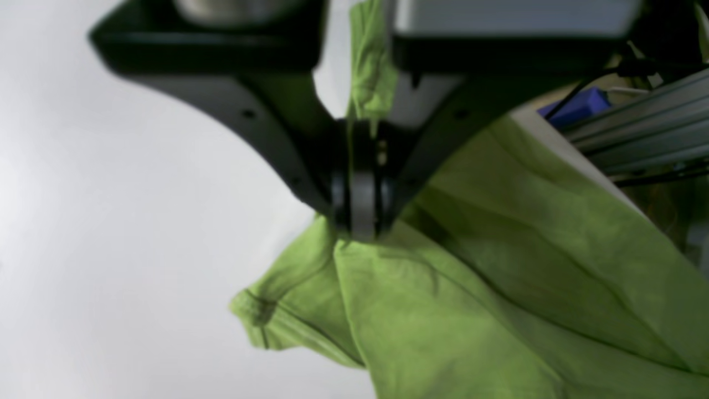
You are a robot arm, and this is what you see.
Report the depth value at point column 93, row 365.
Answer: 4.8 in
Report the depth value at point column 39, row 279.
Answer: 4.7 in
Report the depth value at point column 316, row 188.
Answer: 3.5 in
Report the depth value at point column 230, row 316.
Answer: 5.6 in
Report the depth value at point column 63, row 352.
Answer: 4.6 in
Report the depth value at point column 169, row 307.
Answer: 5.3 in
